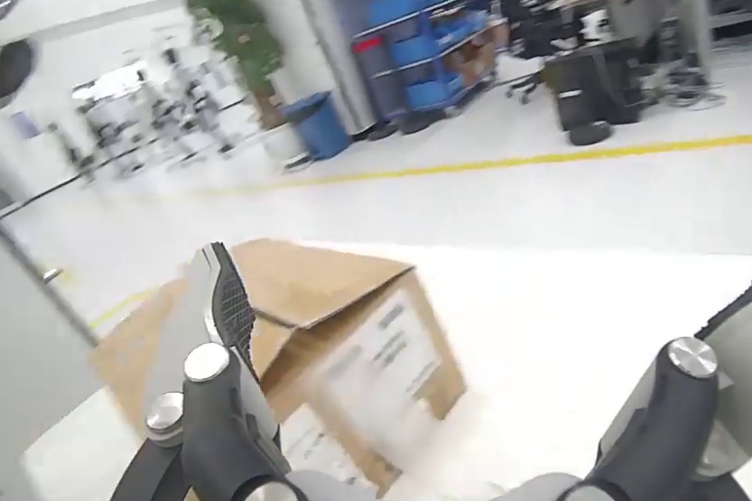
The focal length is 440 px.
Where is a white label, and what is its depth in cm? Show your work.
Location: (377, 372)
Opposite edges: (354, 425), (433, 345)
Apparent size = √((433 - 354)² + (425 - 345)²) = 112 px
Physical size ≈ 9.5 cm
Distance from the camera = focal length · physical size / apparent size = 440 · 9.5 / 112 = 37.3 cm
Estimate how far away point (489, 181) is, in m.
2.27
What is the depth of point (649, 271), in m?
0.51
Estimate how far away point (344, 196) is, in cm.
279.1
